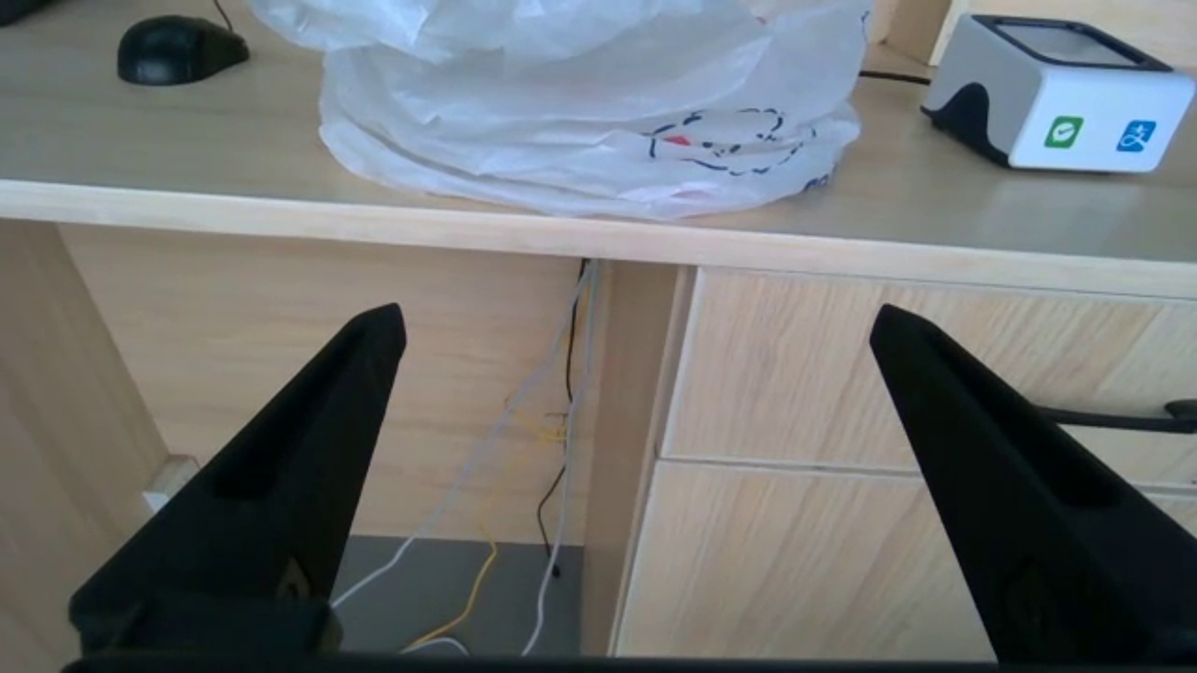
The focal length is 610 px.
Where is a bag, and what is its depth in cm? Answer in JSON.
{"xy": [638, 109], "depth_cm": 23.7}
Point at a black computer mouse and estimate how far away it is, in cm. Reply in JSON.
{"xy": [176, 49], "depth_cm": 37.8}
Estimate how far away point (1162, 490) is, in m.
0.39
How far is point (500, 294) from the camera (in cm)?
82.4
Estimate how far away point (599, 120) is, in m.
0.24
